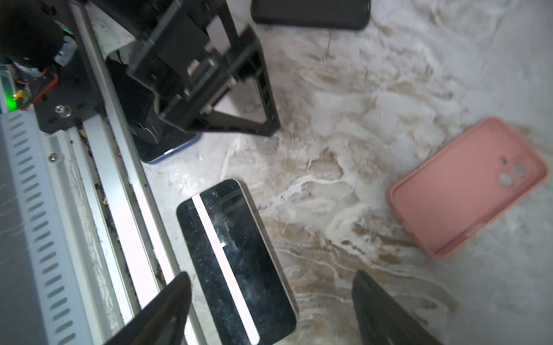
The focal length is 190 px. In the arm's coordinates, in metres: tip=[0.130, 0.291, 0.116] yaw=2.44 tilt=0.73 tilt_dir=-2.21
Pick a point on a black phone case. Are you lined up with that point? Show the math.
Black phone case: at (323, 13)
Where the gripper would land if lowered straight down: (276, 252)
Offset right in the image ≈ 0.063 m
Offset up in the image ≈ 0.266 m
Image right, in the arm's axes = (cos(yaw), sin(yaw)) = (cos(2.44), sin(2.44)) = (-0.764, 0.645)
Image up, in the arm's axes = (-sin(yaw), cos(yaw)) = (-0.645, -0.764)
Move = offset right × image right + offset up × image up = 0.063 × (-0.764, 0.645) + 0.266 × (-0.645, -0.764) = (-0.220, -0.163) m
Target = tip + move = (0.130, 0.291) + (-0.220, -0.163) = (-0.090, 0.128) m
Distance to move = √((-0.220)² + (-0.163)²) = 0.274 m
Lined up (within 0.02 m)? 0.274 ≥ 0.02, so no
